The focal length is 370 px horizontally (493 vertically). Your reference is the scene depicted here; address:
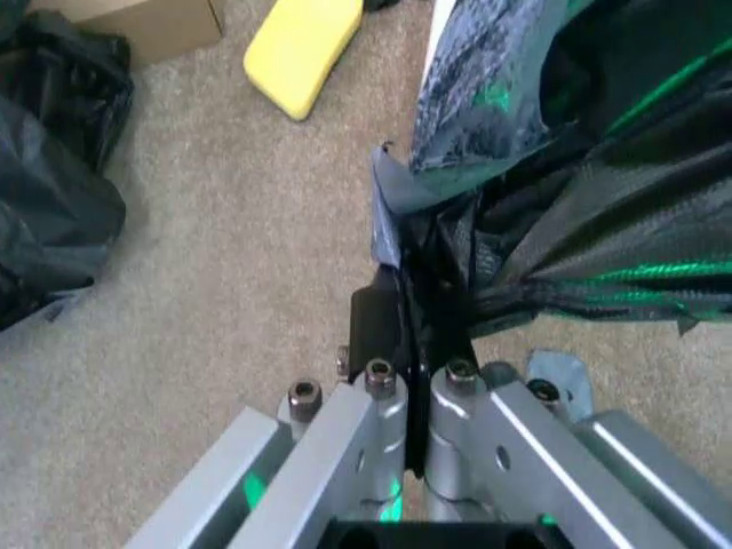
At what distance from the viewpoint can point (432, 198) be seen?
122 millimetres

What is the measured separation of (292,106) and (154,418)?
23.8cm

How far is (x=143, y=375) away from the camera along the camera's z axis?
12.47 inches

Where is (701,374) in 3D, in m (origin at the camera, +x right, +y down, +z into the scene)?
(0.317, 0.068, 0.346)

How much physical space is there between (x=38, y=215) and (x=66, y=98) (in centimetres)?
7.4

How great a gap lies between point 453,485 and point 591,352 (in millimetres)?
314

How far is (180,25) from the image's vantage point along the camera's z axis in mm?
333

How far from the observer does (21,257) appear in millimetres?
266

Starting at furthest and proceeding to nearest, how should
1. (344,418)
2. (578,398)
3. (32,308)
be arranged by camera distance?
(578,398)
(32,308)
(344,418)

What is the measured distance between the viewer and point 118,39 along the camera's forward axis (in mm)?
317

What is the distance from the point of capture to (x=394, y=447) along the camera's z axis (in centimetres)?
9.2

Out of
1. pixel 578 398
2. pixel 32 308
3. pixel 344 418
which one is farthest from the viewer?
pixel 578 398

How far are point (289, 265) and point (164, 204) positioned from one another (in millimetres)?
125

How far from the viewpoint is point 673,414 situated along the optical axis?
339 mm

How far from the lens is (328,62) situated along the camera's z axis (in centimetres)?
34.3

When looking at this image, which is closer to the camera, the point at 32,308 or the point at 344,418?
the point at 344,418

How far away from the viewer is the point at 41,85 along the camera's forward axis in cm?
26.5

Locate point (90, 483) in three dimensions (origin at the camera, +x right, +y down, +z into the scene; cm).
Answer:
(-22.9, 12.8, 30.3)

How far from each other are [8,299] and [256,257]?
179 mm

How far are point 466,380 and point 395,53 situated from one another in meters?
0.34

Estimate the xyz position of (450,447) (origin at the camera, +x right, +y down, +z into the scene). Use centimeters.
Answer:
(2.1, 3.1, 9.0)

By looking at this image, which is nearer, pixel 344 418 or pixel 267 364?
pixel 344 418

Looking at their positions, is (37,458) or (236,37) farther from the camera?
(236,37)
